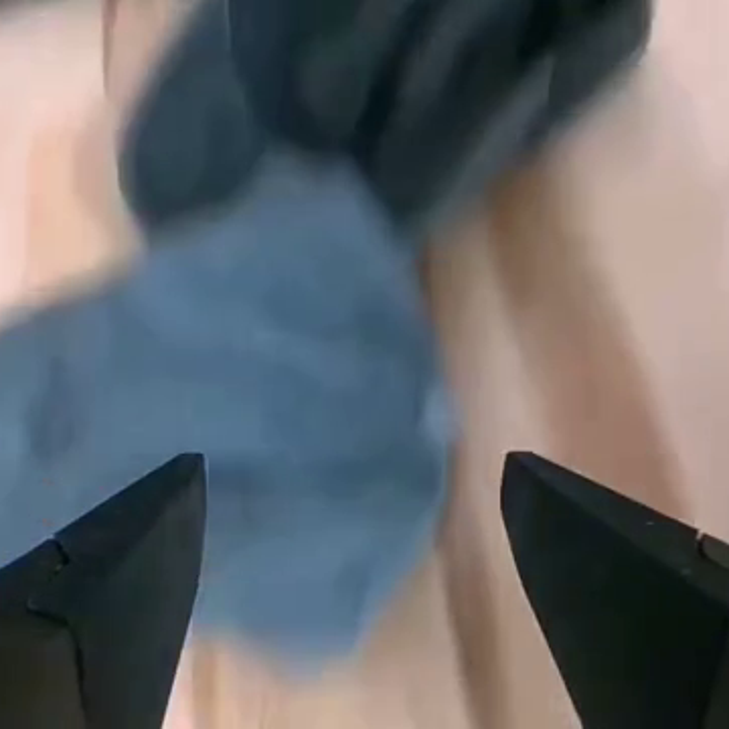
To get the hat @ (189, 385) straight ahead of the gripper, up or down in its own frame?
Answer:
down
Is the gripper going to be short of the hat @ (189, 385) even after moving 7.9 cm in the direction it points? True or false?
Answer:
true
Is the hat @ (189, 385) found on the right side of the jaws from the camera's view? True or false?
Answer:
false
